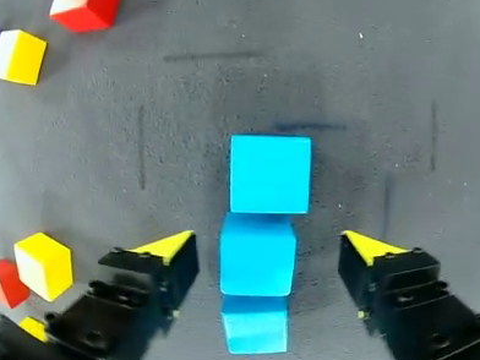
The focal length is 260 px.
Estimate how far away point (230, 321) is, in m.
0.096
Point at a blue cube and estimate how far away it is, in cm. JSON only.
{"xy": [271, 164], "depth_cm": 9.7}
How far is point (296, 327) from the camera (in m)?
0.129
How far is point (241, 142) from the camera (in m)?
0.096
